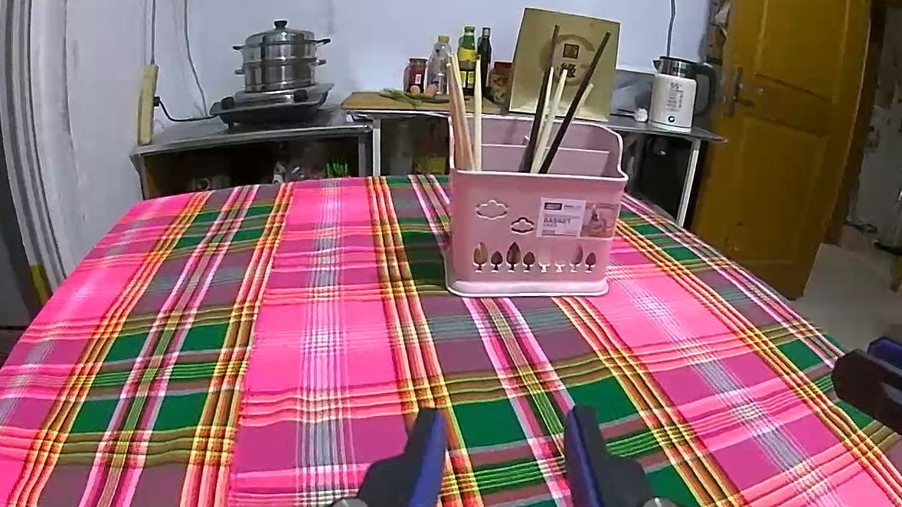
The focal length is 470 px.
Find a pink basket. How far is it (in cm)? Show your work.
Location: (523, 234)
Opposite edges: (450, 204), (618, 211)
Apparent size = √((618 − 450)² + (211 − 204)²) = 168 px
Real size ≈ 14.1 cm
Distance = focal length × real size / apparent size = 470 × 14.1 / 168 = 39.4 cm
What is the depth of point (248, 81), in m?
1.15
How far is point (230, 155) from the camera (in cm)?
124.0
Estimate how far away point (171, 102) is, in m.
1.15
